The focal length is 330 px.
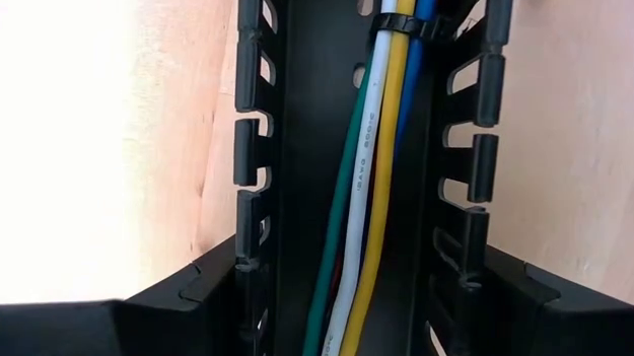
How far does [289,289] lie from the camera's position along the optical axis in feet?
0.33

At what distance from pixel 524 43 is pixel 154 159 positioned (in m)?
0.11

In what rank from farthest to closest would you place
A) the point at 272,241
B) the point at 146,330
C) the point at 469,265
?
the point at 272,241 → the point at 469,265 → the point at 146,330

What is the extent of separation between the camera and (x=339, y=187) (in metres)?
0.09

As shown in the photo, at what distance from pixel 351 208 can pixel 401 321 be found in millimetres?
41

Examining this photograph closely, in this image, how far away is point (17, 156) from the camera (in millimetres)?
113

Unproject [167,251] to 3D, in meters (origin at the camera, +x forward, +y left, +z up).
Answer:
(0.107, 0.049, -0.024)

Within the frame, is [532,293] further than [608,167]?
No

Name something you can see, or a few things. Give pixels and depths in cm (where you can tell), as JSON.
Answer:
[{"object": "slotted duct", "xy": [297, 119], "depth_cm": 9.8}, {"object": "cables", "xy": [381, 190]}]

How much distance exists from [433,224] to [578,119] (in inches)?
1.76

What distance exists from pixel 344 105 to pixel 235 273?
55 mm

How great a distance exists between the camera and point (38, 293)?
0.390 ft

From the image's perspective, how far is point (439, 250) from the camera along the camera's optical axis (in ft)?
0.30

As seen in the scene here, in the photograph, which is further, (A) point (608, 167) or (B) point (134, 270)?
(B) point (134, 270)

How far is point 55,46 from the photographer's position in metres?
0.10

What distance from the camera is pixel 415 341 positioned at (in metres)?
0.10

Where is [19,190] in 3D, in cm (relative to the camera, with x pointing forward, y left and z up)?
(11.4, 10.4, -0.4)

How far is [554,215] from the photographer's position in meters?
0.09
